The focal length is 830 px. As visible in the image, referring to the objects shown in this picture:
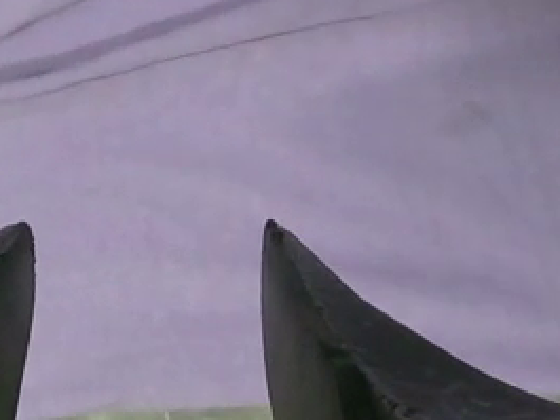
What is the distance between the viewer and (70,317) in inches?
10.75

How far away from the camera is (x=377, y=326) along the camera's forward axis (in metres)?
0.102

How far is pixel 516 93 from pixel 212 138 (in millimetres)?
80

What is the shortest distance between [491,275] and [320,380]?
0.493 feet

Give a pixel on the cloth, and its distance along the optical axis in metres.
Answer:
[115,24], 0.225 metres

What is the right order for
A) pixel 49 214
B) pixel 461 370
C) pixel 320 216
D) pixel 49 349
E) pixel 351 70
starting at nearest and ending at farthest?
1. pixel 461 370
2. pixel 351 70
3. pixel 320 216
4. pixel 49 214
5. pixel 49 349

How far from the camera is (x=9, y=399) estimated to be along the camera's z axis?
128 millimetres

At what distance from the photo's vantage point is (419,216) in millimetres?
229

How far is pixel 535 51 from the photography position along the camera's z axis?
0.204 metres

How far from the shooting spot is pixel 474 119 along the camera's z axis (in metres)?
0.214

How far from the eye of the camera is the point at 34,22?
22.9cm

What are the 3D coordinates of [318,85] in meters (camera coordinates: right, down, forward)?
(0.010, -0.033, 0.219)

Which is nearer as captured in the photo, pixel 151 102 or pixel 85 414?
pixel 151 102

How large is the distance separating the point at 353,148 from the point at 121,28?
7.2 centimetres

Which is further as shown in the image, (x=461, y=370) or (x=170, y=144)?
(x=170, y=144)

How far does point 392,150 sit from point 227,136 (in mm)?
45

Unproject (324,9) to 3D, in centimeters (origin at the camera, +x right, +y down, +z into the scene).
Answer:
(1.1, -5.1, 21.0)

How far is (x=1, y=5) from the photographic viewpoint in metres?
0.229
